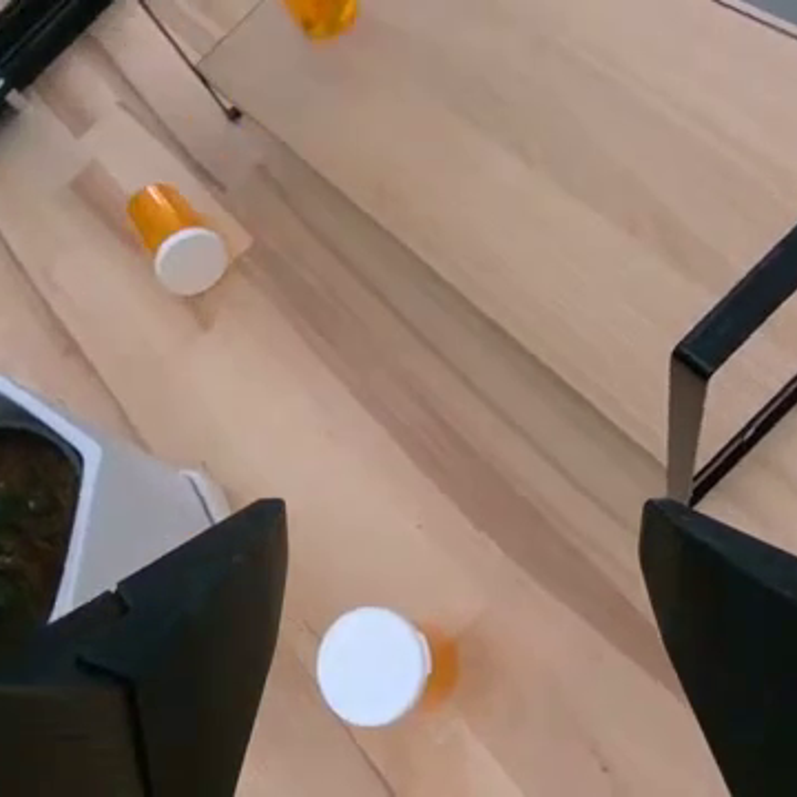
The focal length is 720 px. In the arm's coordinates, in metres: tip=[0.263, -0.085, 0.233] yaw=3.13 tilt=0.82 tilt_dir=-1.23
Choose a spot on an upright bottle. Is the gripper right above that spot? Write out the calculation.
Upright bottle: at (377, 667)
Where the gripper would land: (617, 643)
Error right in the picture ~ -0.087 m
Error up in the picture ~ -0.012 m
Picture right, in the arm's axes = (cos(yaw), sin(yaw)) = (cos(3.13), sin(3.13)) = (-1.000, 0.012)
Picture up, in the arm's axes = (-sin(yaw), cos(yaw)) = (-0.012, -1.000)
Move = error right * picture right + error up * picture up = -0.087 * (-1.000, 0.012) + (-0.012) * (-0.012, -1.000) = (0.087, 0.011) m
Target = tip + move = (0.263, -0.085) + (0.087, 0.011) = (0.350, -0.074) m
Distance to move = sqrt(0.087**2 + 0.011**2) = 0.088 m
Lined up (within 0.02 m)? 0.088 >= 0.02, so no
